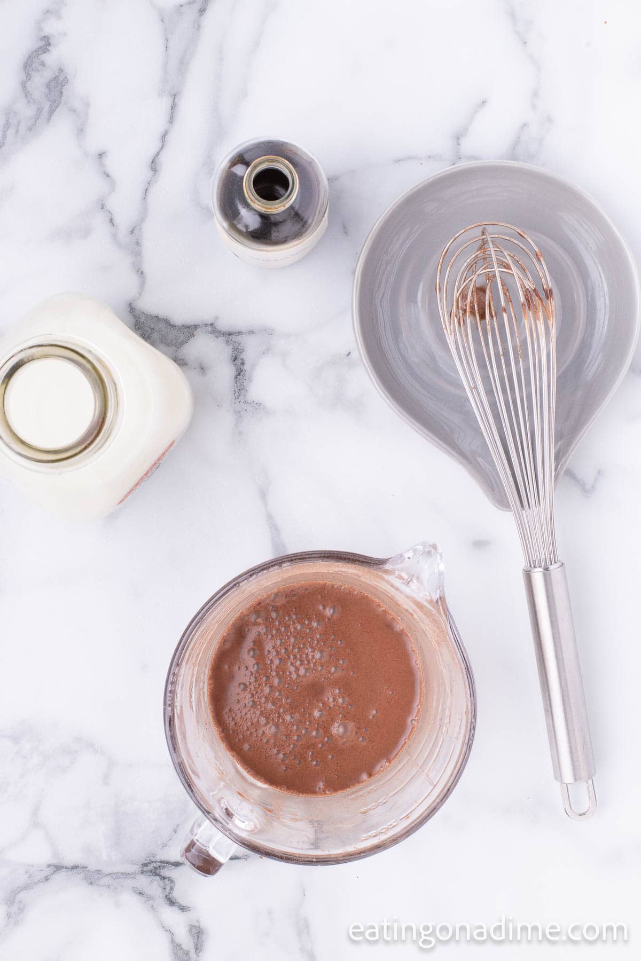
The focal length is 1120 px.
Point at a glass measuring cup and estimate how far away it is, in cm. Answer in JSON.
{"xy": [352, 805], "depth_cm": 47.3}
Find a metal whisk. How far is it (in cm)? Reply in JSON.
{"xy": [523, 448], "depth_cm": 49.2}
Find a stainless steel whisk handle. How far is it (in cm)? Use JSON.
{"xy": [561, 682], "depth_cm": 47.7}
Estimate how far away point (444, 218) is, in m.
0.489
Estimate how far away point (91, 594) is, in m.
0.512
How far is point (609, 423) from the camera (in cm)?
50.8
